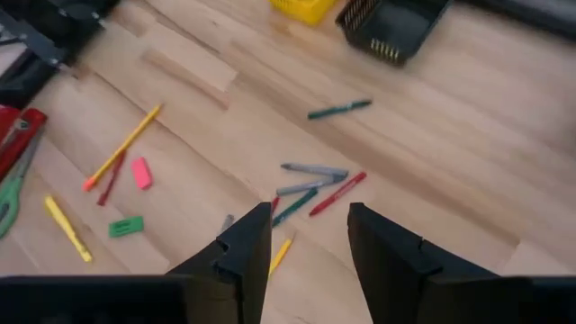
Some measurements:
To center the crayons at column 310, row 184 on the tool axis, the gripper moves 2.1 cm right and 10.0 cm down.
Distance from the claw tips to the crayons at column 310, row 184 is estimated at 26.8 cm.
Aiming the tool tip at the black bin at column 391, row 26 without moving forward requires 14.1 cm right and 9.5 cm up.
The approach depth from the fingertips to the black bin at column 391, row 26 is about 36.5 cm.
